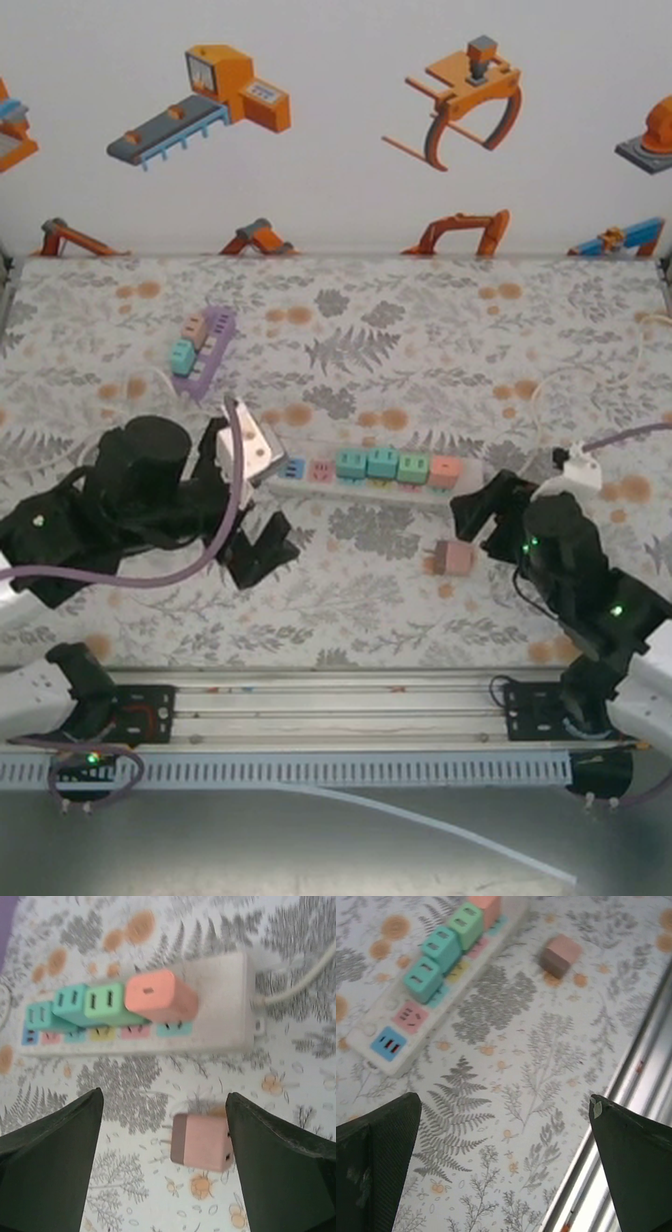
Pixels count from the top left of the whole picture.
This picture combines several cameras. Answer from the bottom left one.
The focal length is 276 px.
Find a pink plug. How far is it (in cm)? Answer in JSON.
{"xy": [201, 1141], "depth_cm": 21.2}
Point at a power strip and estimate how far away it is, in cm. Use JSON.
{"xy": [222, 976], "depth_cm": 21.7}
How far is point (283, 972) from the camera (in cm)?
22.2
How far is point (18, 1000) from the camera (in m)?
0.428
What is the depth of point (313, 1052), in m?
0.204
